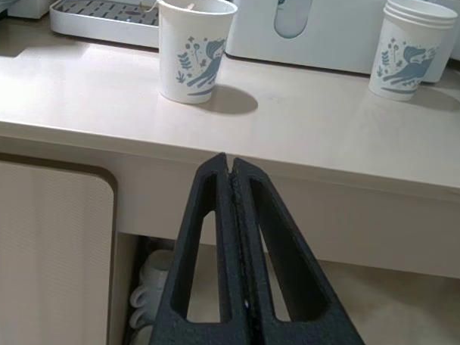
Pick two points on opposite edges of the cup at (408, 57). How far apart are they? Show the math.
Physical span ≈ 11.3 cm
Opposite edges: (398, 100), (423, 1)
Span in pixels = √((423 − 398)² + (100 − 1)²) = 102 px
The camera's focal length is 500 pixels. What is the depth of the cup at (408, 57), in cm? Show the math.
Distance = focal length × physical span ÷ span in pixels = 500 × 11.3 ÷ 102 = 55.4 cm
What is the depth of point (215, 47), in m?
0.450
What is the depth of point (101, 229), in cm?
45.1
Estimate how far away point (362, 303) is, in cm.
70.4
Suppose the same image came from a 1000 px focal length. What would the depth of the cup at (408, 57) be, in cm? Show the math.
Distance = focal length × physical span ÷ span in pixels = 1000 × 11.3 ÷ 102 = 110.8 cm
